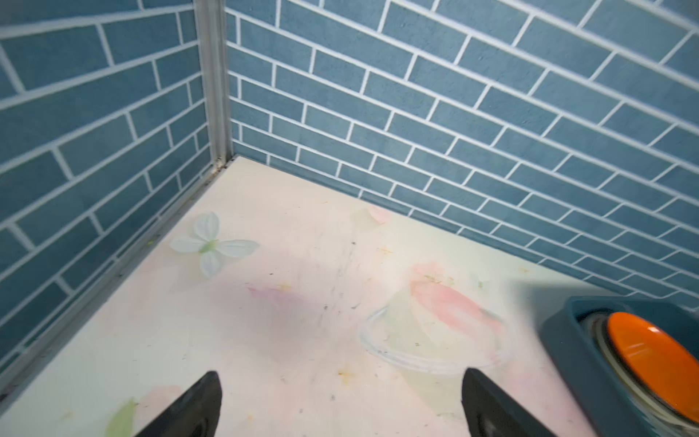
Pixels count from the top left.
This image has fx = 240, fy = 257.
Question: What is the true 3D distance from the bin at <567, 341> to pixel <286, 295>? Measure in mm. Roughly is fine. Answer in a sentence.
Answer: In the real scene, the bin at <567, 341> and pixel <286, 295> are separated by 428 millimetres, point to point.

Question: What is the true 3D distance from pixel <297, 403> to pixel <118, 268>? Measure in mm. Roughly is fine. Answer in a sentence.
Answer: In the real scene, pixel <297, 403> and pixel <118, 268> are separated by 313 millimetres, point to point.

Question: What is the true 3D distance from pixel <509, 392> to pixel <169, 132>? Measure in mm. Roughly is fine. Answer in a sentence.
Answer: In the real scene, pixel <509, 392> and pixel <169, 132> are separated by 623 millimetres, point to point.

Question: What is the true 3D distance from pixel <228, 414> to pixel <433, 177>? Measure in mm. Roughly is fine. Answer in a sentence.
Answer: In the real scene, pixel <228, 414> and pixel <433, 177> are separated by 483 millimetres, point to point.

Question: How far away from the viewer does the bin at <567, 341> sit? Measure in mm. Roughly is fine. Tell me briefly.
Answer: The scene depth at the bin at <567, 341> is 371 millimetres.

Question: Which is nearest the camera out of pixel <297, 403> and pixel <286, 295>? Answer in a sentence.
Answer: The nearer to the camera, of pixel <297, 403> and pixel <286, 295>, is pixel <297, 403>.

